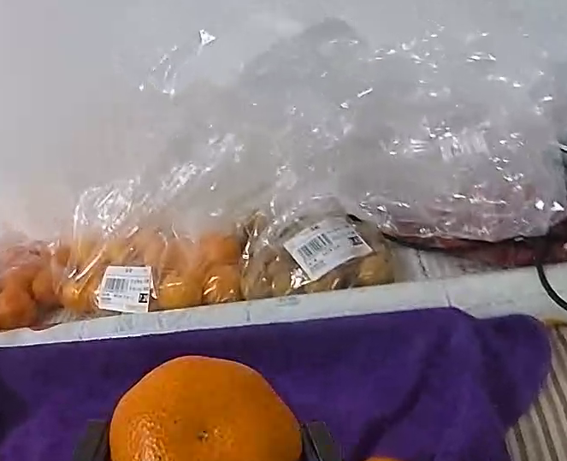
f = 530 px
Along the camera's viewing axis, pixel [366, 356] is 11.3 inches out.
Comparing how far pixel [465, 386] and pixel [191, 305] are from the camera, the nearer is pixel [465, 386].
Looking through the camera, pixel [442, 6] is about 15.5 inches away.
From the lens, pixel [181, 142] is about 17.2 inches away.
